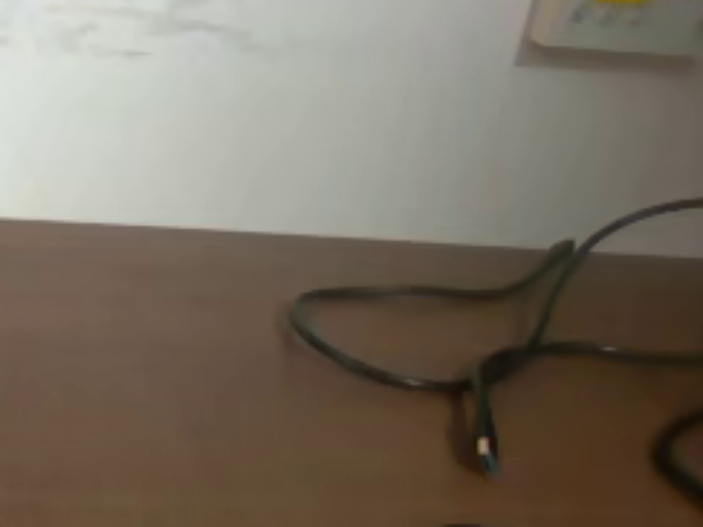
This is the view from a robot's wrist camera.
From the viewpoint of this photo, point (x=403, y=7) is 612 mm away.
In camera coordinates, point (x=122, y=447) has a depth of 398 mm.
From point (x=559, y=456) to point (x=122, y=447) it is 209 mm.
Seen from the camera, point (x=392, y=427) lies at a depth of 463 mm.
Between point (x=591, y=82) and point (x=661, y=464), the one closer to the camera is point (x=661, y=464).
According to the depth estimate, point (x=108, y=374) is 449 mm from the camera.
